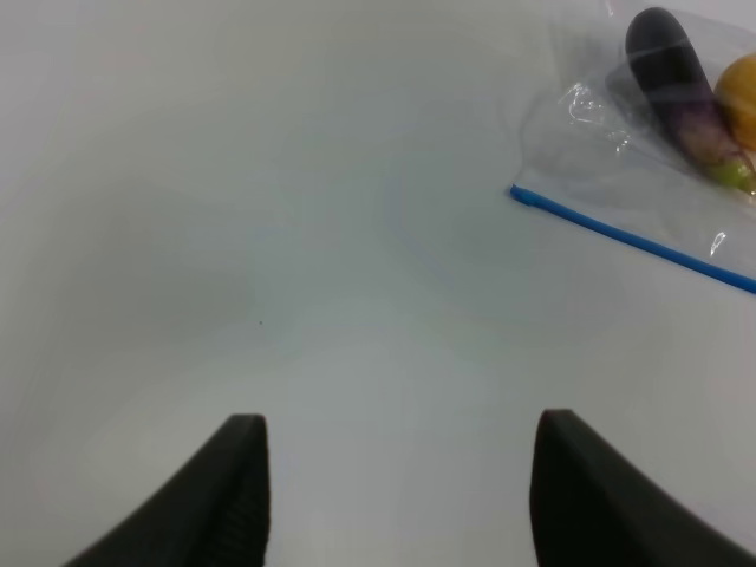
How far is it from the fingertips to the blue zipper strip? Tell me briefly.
approx 36.8 cm
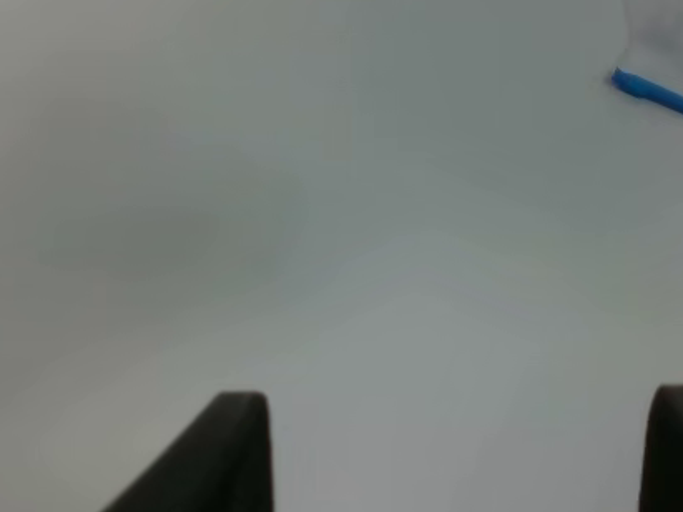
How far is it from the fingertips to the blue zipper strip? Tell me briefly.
approx 36.8 cm
